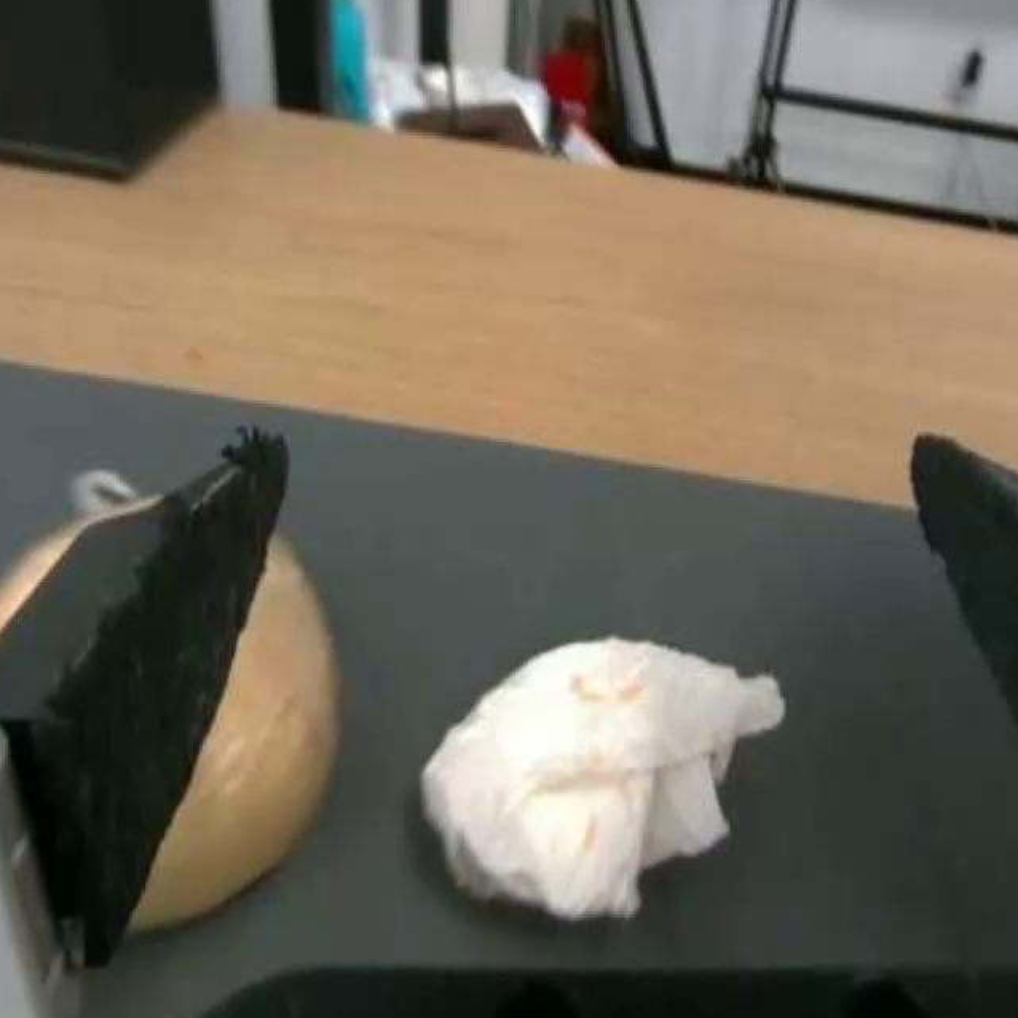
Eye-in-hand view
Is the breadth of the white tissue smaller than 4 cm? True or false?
false
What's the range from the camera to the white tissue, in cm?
17.3 cm
